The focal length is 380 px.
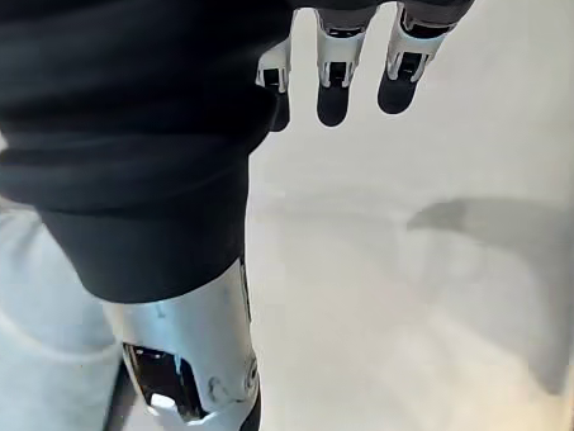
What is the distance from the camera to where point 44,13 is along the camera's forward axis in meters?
0.04

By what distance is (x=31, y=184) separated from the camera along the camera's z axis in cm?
5.6

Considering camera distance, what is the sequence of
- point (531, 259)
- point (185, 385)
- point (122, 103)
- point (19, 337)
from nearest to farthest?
point (122, 103) → point (185, 385) → point (531, 259) → point (19, 337)

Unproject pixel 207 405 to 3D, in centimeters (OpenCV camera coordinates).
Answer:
(-1.6, 3.9, 7.9)

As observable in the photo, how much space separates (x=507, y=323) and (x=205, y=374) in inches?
9.60

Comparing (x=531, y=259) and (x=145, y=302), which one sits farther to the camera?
(x=531, y=259)

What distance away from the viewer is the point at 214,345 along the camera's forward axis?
7.5cm

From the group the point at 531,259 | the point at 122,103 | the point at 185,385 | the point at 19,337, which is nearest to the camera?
the point at 122,103

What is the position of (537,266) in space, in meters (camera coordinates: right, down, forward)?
(0.168, 0.034, 0.263)

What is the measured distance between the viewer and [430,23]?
0.10 m

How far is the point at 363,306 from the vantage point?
0.29 meters

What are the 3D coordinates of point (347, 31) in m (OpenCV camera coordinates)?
(0.020, -0.062, 0.127)

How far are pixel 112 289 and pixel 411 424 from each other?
0.827ft

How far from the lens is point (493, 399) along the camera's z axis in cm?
24.9

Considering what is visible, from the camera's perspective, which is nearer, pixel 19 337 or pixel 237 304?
pixel 237 304

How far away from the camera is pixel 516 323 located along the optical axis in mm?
257

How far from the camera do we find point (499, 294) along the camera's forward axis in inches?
10.19

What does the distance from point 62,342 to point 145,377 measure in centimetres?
40.5

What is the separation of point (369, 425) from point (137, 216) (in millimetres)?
266

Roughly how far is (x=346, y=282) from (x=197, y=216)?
9.87 inches

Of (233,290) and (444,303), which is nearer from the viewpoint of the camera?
(233,290)

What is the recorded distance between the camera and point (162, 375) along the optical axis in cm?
7.2

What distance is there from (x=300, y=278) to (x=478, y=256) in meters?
0.14
